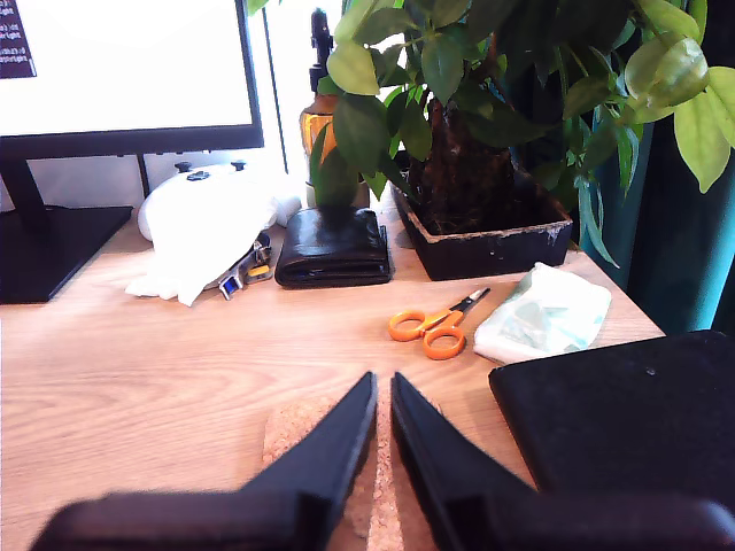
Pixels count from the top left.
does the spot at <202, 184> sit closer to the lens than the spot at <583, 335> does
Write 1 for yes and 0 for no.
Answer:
0
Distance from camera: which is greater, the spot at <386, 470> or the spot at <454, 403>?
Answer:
The spot at <454, 403>.
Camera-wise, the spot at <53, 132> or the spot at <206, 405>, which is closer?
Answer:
The spot at <206, 405>.
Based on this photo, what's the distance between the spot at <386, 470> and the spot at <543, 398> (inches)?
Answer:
About 3.5 inches.
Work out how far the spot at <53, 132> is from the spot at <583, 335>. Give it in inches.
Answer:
About 16.0 inches.
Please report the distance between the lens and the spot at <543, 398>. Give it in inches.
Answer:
About 10.7 inches.
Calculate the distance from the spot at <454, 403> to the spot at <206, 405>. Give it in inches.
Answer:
About 5.9 inches.
